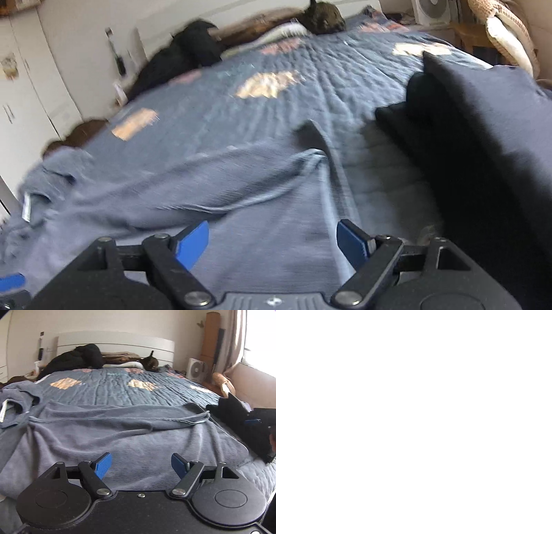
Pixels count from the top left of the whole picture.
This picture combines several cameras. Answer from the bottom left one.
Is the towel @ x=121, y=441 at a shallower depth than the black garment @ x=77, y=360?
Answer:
yep
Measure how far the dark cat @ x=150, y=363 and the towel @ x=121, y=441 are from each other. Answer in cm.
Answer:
about 134.8 centimetres
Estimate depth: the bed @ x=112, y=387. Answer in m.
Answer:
about 0.714 metres
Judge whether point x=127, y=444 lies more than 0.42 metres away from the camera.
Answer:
nope
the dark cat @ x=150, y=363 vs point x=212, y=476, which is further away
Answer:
the dark cat @ x=150, y=363
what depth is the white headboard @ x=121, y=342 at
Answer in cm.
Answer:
about 145.5 centimetres
